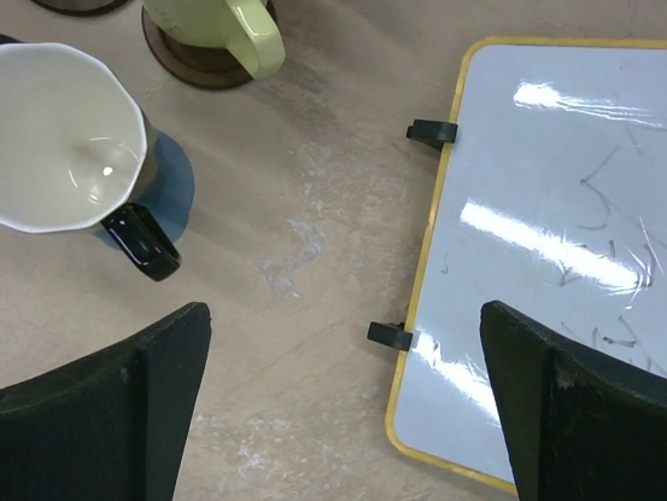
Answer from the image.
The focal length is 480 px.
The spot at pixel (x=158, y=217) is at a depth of 12.9in.
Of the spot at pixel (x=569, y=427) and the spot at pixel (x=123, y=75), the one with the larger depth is the spot at pixel (x=123, y=75).
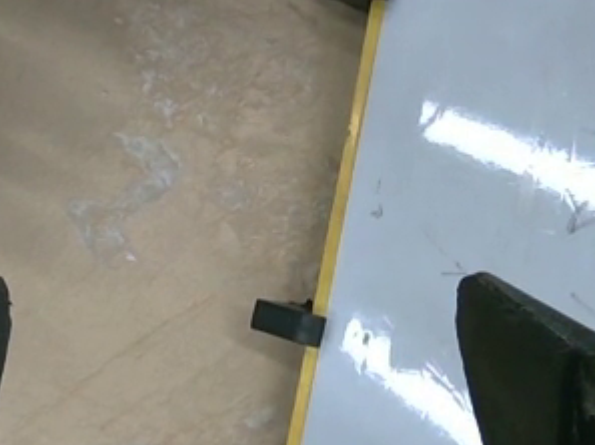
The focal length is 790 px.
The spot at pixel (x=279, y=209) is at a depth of 14.1in.
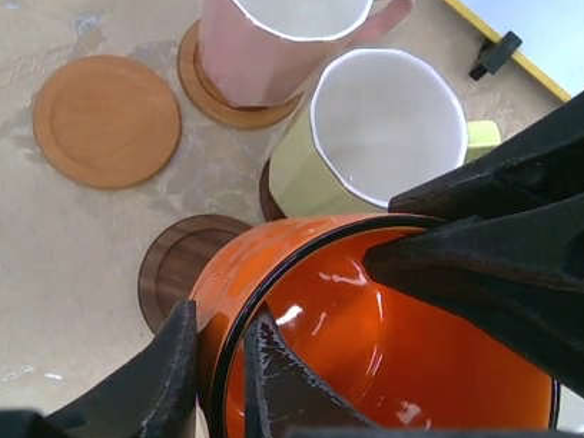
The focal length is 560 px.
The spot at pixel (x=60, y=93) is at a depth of 13.4in.
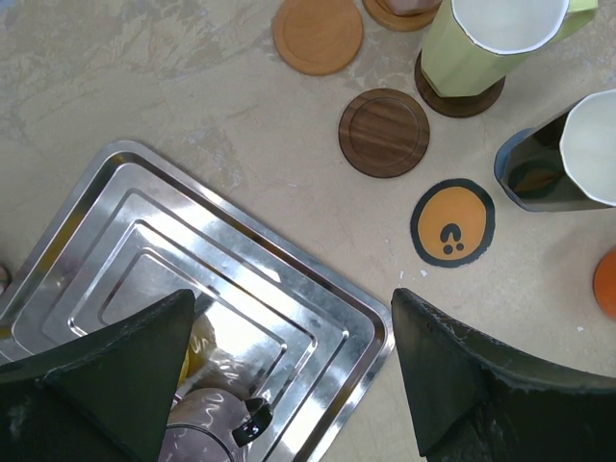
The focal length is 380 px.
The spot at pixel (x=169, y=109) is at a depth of 15.0in.
